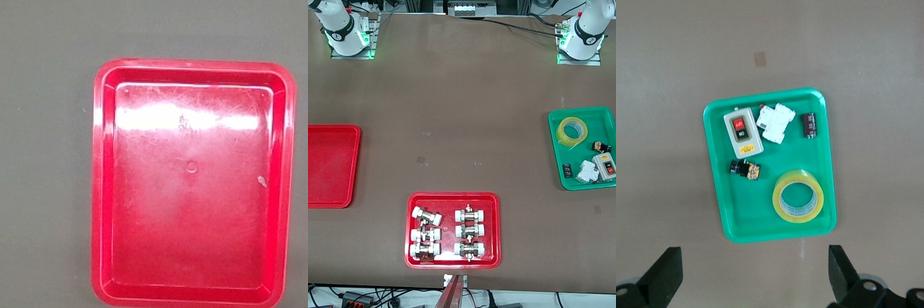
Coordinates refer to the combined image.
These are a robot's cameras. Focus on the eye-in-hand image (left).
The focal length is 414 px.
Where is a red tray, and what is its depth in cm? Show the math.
Pixel: (192, 183)
Edge pixels: (93, 182), (290, 188)
Size in the image = sqrt((290 - 93)^2 + (188 - 182)^2) = 197 px
Actual size: about 26.3 cm
Distance from the camera = focal length * actual size / size in the image = 414 * 26.3 / 197 = 55.3 cm
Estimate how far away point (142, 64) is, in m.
0.534
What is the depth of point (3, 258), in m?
0.595
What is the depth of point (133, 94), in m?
0.565
